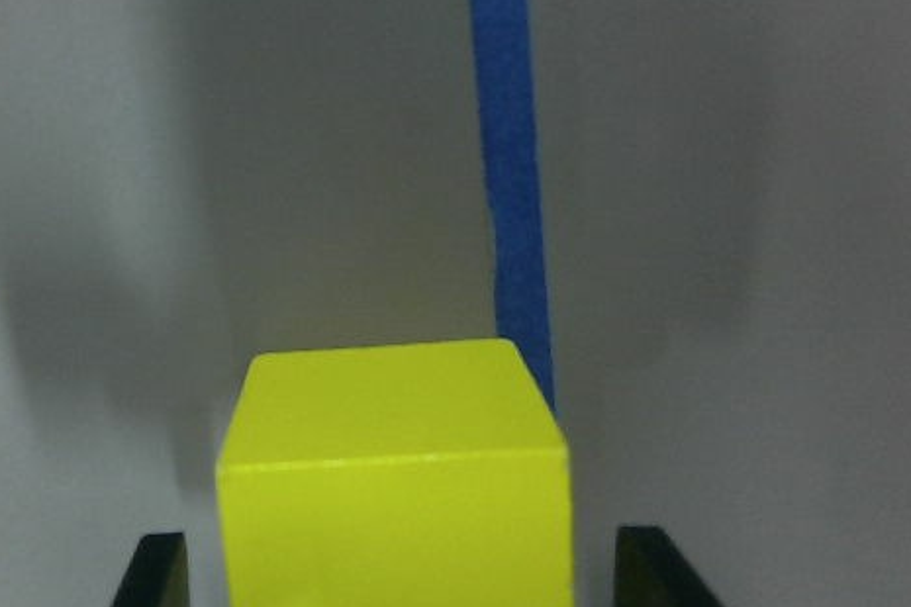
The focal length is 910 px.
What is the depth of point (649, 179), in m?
0.168
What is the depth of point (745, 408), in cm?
17.6
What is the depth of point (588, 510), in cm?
18.1
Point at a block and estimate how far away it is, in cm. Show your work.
Position in the image: (394, 492)
Endpoints: (223, 533), (568, 523)
Size in the image = √((568 − 223)² + (533 − 523)²) = 345 px
Actual size ≈ 4.8 cm
Distance = focal length × actual size / size in the image = 910 × 4.8 / 345 = 12.7 cm
